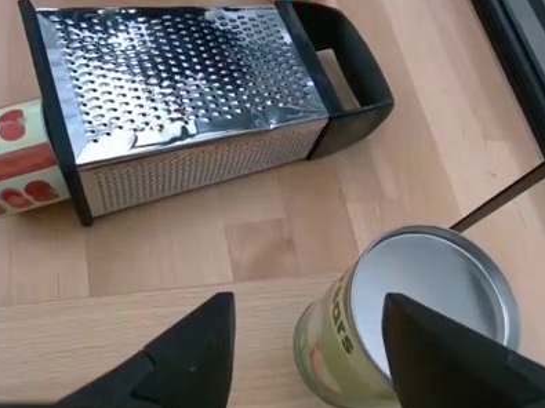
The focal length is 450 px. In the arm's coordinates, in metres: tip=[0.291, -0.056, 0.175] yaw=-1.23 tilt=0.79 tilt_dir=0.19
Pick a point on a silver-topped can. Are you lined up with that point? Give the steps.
Silver-topped can: pixel (436, 272)
Going straight down, the gripper lands at: (249, 387)
Error right in the image ≈ 0.062 m
Error up in the image ≈ 0.033 m
Image right, in the arm's axes = (cos(yaw), sin(yaw)) = (cos(-1.23), sin(-1.23)) = (0.334, -0.942)
Image up, in the arm's axes = (-sin(yaw), cos(yaw)) = (0.942, 0.334)
Move = error right × image right + error up × image up = 0.062 × (0.334, -0.942) + 0.033 × (0.942, 0.334) = (0.052, -0.047) m
Target = tip + move = (0.291, -0.056) + (0.052, -0.047) = (0.343, -0.103) m
Distance to move = √(0.052² + (-0.047)²) = 0.070 m
Lined up (within 0.02 m)? 0.070 ≥ 0.02, so no
